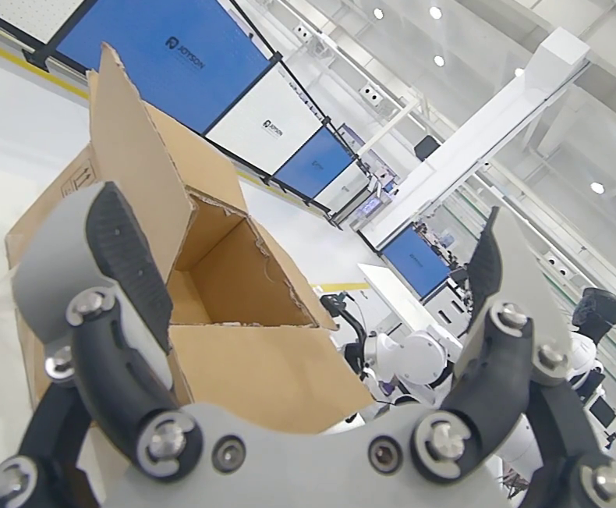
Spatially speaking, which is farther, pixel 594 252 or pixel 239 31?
pixel 594 252

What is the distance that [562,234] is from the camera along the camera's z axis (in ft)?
29.514

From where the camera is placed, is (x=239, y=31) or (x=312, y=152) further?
(x=312, y=152)

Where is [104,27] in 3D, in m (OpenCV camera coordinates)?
(-1.292, -1.410, 2.112)

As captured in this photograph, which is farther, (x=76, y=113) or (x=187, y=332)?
(x=76, y=113)

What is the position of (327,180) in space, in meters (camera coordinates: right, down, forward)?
(0.317, -1.170, 5.900)

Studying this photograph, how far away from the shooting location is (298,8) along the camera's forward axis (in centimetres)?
879.6

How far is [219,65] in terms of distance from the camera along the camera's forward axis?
2874 mm

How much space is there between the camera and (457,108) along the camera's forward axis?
29.267ft

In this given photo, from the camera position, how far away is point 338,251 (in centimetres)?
553.2

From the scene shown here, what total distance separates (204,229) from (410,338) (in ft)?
1.235

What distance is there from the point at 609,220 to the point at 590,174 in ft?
4.132

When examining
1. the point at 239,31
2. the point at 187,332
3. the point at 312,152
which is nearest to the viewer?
the point at 187,332

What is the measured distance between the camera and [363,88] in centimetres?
904.6

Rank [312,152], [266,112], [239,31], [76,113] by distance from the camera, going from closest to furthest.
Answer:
[76,113] < [239,31] < [266,112] < [312,152]

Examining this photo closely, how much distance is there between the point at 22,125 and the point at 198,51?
149.9 centimetres

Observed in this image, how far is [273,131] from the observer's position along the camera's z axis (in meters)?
4.045

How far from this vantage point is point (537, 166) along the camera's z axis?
9.102 m

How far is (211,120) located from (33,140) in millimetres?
1937

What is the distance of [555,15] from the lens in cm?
656.3

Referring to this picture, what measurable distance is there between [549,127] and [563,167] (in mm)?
1156

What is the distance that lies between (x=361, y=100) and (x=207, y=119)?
6.729 m

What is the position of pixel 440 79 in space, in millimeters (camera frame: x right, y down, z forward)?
(3424, -4445, 9005)
